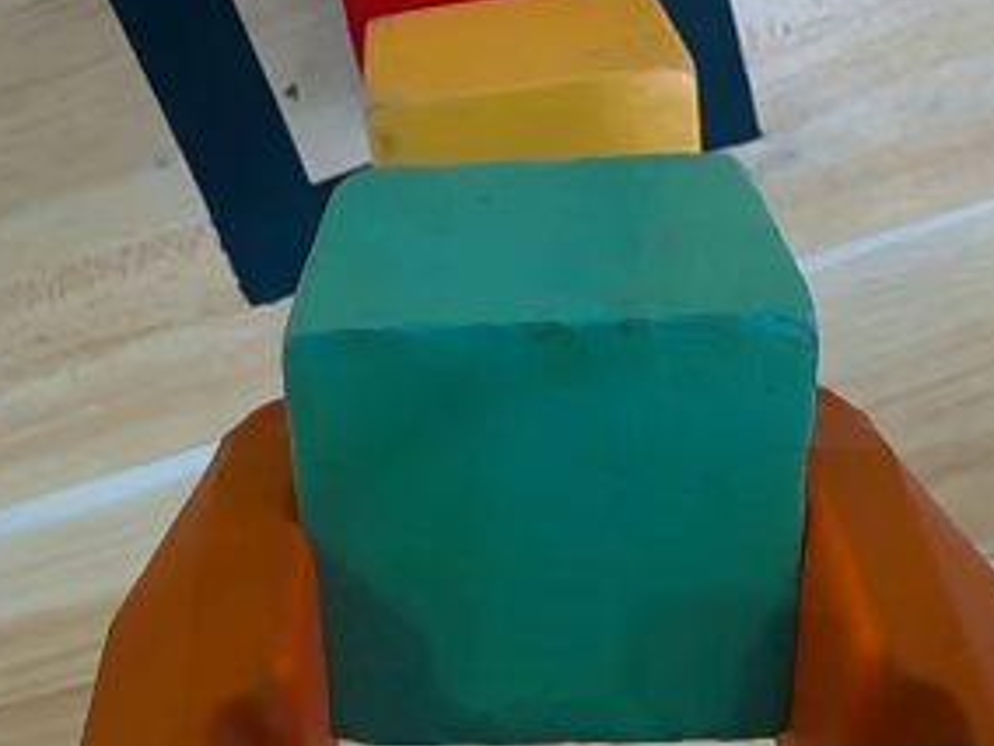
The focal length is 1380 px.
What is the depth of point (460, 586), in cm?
12.1
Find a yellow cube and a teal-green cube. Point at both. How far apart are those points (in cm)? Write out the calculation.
Yellow cube: pixel (579, 71), depth ≈ 16.6 cm
Teal-green cube: pixel (547, 355), depth ≈ 11.1 cm
Offset across the image ≈ 3.5 cm
Depth offset = 16.6 - 11.1 = 5.5 cm
Total distance = √(offset across the image² + depth offset²) = √(3.5² + 5.5²) = 6.5 cm
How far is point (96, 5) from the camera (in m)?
0.237
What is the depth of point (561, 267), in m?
0.117
